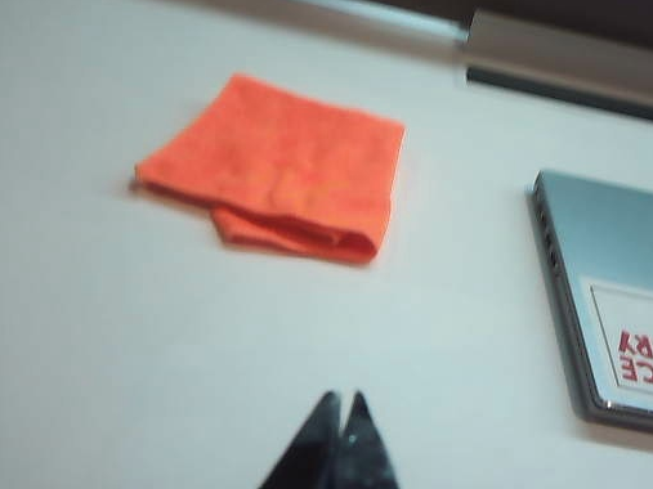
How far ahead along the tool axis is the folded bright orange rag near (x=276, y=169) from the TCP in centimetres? 30.8
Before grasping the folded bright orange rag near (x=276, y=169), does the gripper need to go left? yes
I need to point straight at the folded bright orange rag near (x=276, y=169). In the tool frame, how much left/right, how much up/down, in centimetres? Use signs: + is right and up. -8.4, -11.7
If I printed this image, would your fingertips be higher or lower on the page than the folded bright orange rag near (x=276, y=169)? lower
